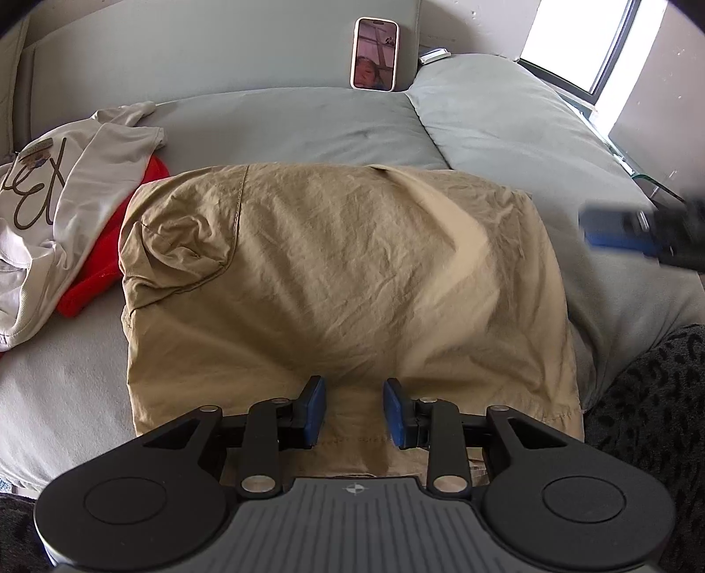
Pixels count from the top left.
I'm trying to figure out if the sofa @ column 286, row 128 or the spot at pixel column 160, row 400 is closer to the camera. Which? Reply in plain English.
Measured from the camera, the closer of the sofa @ column 286, row 128 and the spot at pixel column 160, row 400 is the spot at pixel column 160, row 400.
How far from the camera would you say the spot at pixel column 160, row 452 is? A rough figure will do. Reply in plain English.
From the viewpoint of this photo, the spot at pixel column 160, row 452 is 63 mm away.
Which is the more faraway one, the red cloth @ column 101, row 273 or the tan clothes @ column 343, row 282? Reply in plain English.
Between the tan clothes @ column 343, row 282 and the red cloth @ column 101, row 273, the one that lies farther from the camera is the red cloth.
